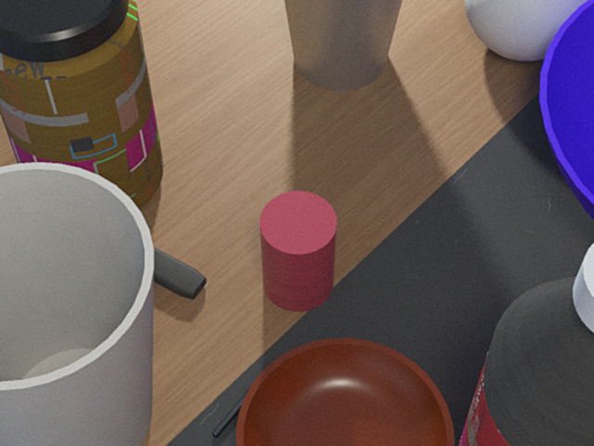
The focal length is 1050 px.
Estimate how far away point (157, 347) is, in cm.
46.6
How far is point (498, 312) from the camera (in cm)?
47.5
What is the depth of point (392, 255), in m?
0.492
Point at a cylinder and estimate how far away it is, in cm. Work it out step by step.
Position in the image: (298, 250)
Edge pixels: (261, 251), (334, 251)
Size in pixels = 334 - 261 = 73 px
True size ≈ 3.1 cm
Depth = focal length · true size / size in pixels = 1050 · 3.1 / 73 = 44.6 cm
